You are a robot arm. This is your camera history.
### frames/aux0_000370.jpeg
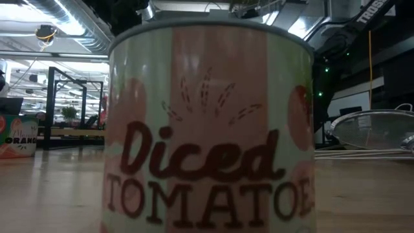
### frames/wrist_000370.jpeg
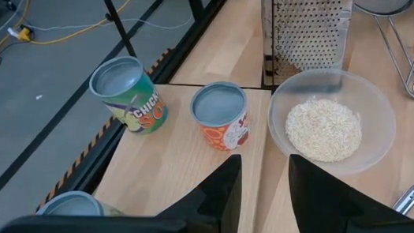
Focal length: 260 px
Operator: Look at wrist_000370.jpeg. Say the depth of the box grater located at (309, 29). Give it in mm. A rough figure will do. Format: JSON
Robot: {"answer_mm": 326}
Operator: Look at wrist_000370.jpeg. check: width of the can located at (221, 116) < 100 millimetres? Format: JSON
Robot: {"answer": true}
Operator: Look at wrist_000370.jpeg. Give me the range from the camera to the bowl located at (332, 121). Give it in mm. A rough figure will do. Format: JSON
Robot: {"answer_mm": 361}
